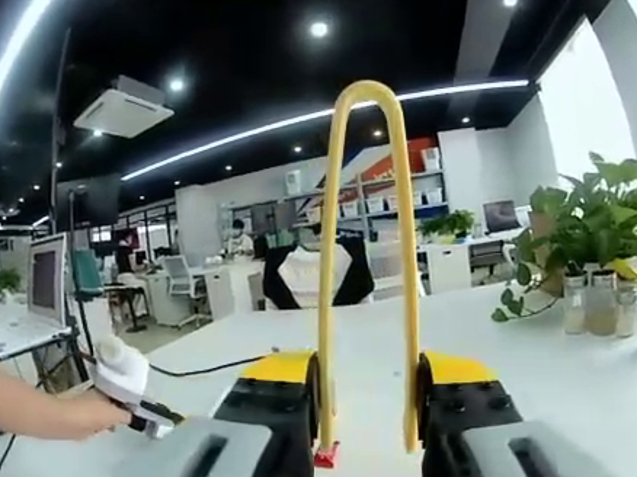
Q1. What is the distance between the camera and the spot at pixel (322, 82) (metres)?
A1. 3.41 m.

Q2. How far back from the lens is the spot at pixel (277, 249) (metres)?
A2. 1.37 m.

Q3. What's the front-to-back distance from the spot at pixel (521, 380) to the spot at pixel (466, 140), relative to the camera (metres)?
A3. 4.17 m.

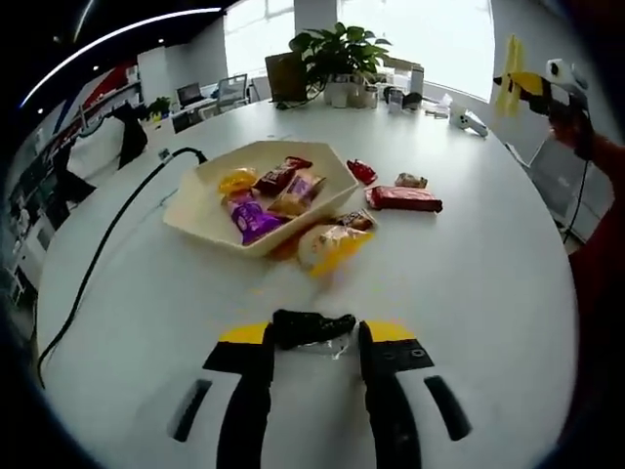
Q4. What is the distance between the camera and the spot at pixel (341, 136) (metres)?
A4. 0.38 m.

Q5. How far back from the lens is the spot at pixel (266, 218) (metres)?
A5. 0.17 m.

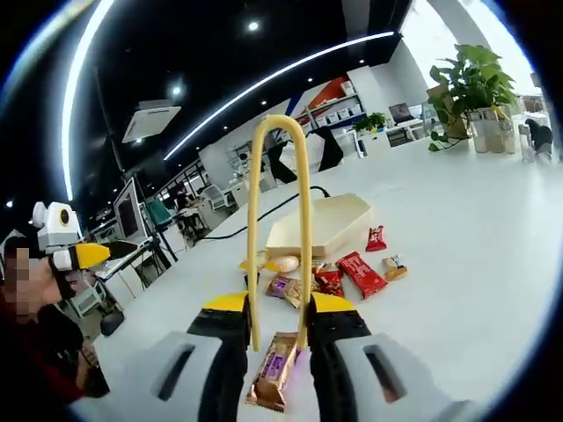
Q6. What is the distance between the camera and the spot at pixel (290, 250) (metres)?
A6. 0.29 m.

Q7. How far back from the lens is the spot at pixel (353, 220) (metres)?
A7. 0.32 m.

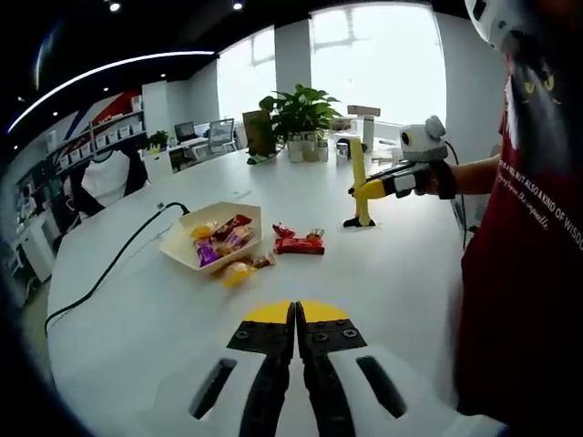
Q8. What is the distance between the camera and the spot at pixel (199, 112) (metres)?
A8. 3.78 m.

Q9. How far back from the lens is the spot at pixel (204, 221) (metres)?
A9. 0.40 m.

